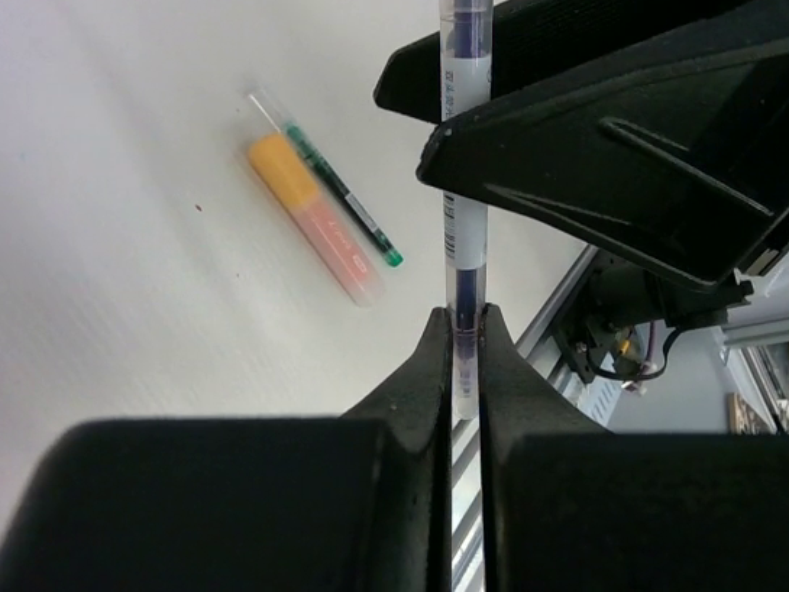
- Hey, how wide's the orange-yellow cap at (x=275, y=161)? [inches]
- About 0.9 inches, judging by the image.
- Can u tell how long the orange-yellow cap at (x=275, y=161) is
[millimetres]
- It's 43 millimetres long.
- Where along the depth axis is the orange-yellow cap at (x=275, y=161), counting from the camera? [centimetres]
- Estimated at 32.2 centimetres.
